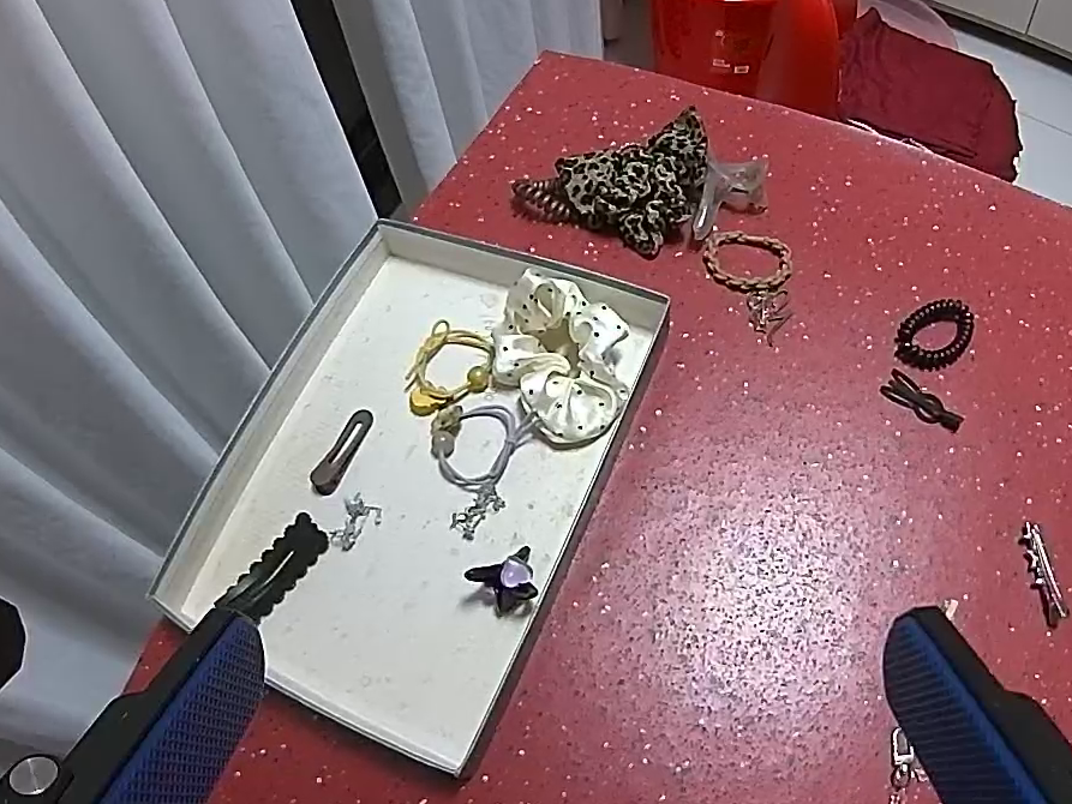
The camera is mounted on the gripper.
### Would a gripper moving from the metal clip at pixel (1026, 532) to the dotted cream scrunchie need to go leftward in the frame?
Yes.

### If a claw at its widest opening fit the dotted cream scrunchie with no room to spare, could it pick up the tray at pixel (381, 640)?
No.

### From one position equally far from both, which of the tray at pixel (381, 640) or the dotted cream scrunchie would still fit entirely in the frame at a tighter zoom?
The dotted cream scrunchie.

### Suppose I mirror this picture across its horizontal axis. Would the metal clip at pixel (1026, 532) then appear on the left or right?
Right.

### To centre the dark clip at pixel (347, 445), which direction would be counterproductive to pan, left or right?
Right.

